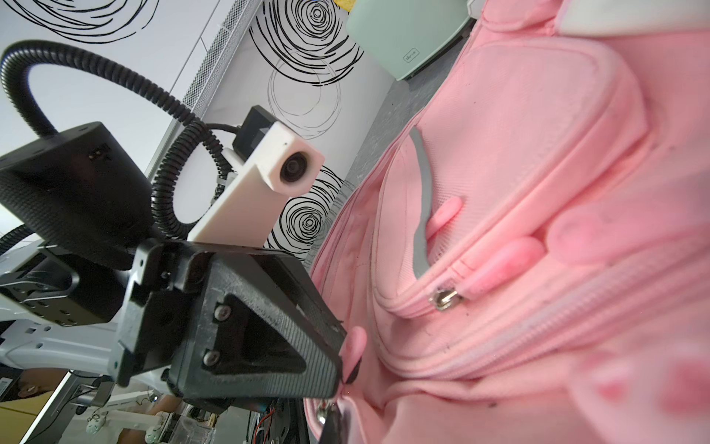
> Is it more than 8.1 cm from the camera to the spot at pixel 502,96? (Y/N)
Y
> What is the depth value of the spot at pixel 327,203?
70.8 cm
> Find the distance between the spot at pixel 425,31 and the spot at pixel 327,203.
43.2 cm
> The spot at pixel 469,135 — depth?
14.3 cm
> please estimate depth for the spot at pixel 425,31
38.8 cm
